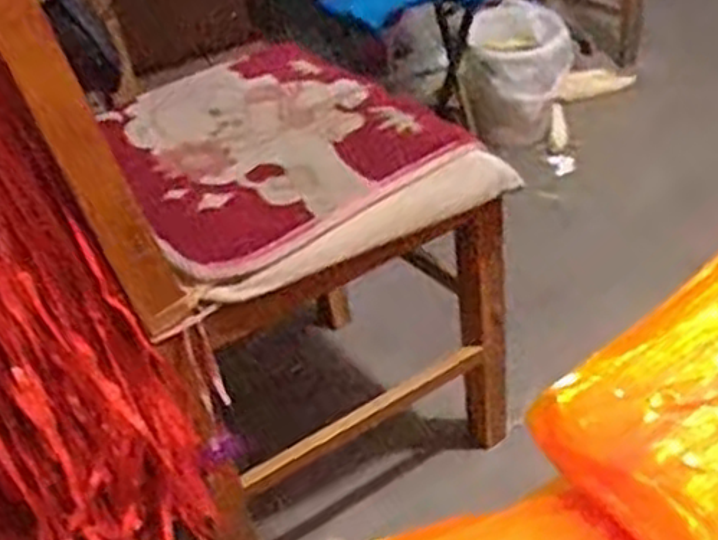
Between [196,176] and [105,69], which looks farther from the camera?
[196,176]

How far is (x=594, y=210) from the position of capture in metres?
1.65

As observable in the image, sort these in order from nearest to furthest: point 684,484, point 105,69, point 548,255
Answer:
1. point 684,484
2. point 105,69
3. point 548,255

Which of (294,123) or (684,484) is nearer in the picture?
(684,484)

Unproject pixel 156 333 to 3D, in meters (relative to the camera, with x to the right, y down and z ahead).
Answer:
(-0.173, 0.056, 0.803)

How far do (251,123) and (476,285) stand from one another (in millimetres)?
315

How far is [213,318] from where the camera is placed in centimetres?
82.6

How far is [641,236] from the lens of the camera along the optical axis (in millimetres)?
1608

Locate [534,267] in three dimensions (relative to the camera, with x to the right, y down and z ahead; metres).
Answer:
(0.303, -0.003, 1.576)

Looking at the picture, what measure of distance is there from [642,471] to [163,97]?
2.502ft

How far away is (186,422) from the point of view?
2.742 feet

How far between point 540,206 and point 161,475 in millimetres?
995

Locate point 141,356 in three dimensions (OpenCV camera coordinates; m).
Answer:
(-0.185, 0.075, 0.797)

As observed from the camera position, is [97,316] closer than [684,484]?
No

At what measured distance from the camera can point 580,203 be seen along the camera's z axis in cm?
166.5

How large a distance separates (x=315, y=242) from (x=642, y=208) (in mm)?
957

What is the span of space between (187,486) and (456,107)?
1145 millimetres

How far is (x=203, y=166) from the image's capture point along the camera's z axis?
3.139 feet

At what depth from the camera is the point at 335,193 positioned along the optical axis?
90.2 cm

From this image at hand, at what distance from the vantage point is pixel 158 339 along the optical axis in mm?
805

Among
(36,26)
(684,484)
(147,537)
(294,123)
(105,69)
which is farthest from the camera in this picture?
(294,123)

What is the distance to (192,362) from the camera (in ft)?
2.71

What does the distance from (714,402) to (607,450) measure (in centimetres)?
7.6
